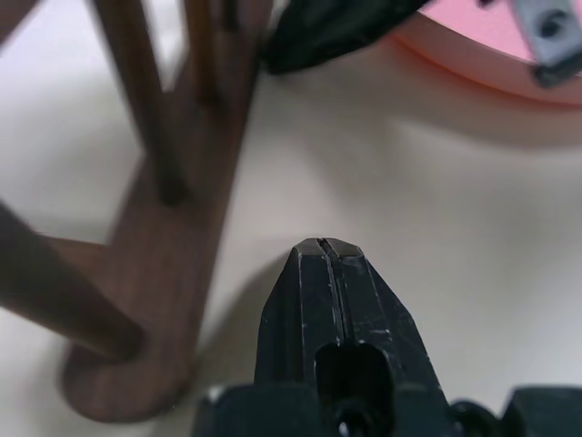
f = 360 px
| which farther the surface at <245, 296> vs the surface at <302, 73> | surface at <302, 73> |
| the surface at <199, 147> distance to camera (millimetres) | 107 |
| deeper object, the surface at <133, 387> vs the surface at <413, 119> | surface at <413, 119> |
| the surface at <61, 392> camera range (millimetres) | 79 |
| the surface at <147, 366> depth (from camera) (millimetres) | 79 |
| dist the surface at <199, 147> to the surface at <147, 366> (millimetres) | 61 |
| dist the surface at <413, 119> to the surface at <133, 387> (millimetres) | 126 |
